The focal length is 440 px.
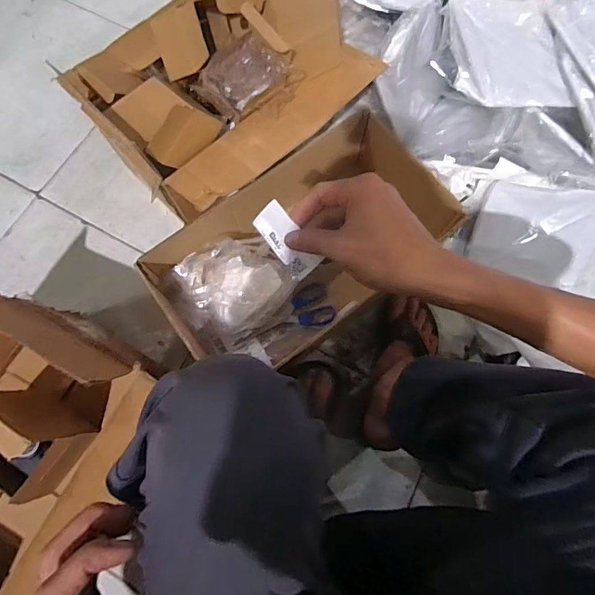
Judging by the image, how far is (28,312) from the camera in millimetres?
559

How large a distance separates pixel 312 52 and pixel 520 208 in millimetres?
391

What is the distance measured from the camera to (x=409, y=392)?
22.16 inches

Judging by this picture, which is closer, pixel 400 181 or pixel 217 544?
pixel 217 544

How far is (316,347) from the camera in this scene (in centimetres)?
72.9

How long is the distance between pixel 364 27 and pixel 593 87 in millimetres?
415

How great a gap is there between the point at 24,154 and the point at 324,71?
584 millimetres

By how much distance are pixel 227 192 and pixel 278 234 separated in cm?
25.3

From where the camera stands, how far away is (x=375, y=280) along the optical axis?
0.304m

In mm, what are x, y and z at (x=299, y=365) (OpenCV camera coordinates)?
(5, 100, 712)

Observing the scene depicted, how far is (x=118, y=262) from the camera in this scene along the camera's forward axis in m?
0.751

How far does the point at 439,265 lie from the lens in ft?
0.933

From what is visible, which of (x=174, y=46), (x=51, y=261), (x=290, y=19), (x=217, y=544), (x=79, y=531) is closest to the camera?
(x=217, y=544)

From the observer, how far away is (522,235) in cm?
66.6

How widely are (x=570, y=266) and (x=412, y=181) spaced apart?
0.302 metres

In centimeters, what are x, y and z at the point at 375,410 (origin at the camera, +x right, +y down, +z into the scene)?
(11.0, 15.1, 63.9)

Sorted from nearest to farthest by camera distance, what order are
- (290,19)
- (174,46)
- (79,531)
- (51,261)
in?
(79,531) < (290,19) < (174,46) < (51,261)

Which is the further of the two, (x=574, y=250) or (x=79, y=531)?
(x=574, y=250)

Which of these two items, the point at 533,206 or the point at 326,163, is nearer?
the point at 533,206

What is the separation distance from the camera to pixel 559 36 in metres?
0.639

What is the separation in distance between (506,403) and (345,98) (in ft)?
1.577

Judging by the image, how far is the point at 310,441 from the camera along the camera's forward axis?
0.264m

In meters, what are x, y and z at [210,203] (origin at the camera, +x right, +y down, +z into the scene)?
(-0.115, -0.129, 0.576)
